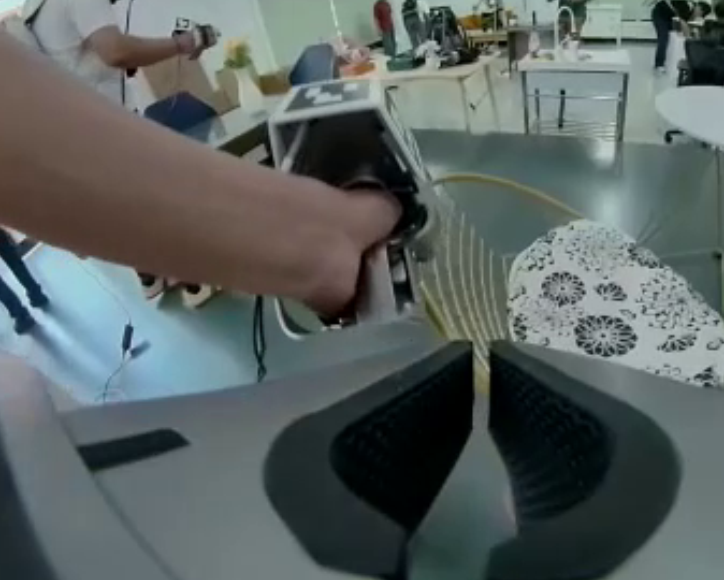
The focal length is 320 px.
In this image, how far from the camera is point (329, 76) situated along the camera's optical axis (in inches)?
61.36

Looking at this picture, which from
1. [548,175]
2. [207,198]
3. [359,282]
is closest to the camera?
[207,198]

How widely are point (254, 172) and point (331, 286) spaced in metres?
0.07

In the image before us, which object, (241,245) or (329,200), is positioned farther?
(329,200)

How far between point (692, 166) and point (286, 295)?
2.08 metres

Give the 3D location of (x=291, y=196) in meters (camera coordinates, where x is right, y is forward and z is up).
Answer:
(-0.035, 0.156, 0.042)

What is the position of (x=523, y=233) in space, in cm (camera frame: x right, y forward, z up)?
(67.8, 126.5, 22.0)

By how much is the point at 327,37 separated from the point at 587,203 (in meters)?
5.43

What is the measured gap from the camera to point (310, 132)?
0.18 m

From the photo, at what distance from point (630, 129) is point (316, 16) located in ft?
16.74

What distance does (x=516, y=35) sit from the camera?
10.008 ft

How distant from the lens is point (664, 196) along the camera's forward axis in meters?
1.05

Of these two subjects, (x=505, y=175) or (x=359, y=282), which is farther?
(x=505, y=175)

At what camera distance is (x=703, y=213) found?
0.90 m

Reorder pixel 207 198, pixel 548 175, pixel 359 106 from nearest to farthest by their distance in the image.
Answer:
pixel 207 198 → pixel 359 106 → pixel 548 175

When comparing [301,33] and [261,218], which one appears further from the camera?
[301,33]

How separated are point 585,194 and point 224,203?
1.63m

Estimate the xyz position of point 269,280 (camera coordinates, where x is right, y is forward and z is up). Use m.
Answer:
(-0.044, 0.164, 0.004)

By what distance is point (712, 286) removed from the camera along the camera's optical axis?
73.5cm

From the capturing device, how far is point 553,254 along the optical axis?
0.54m

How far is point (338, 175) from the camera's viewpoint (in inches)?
8.81

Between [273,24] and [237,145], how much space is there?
442.2cm

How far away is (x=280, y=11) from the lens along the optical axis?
3879 millimetres
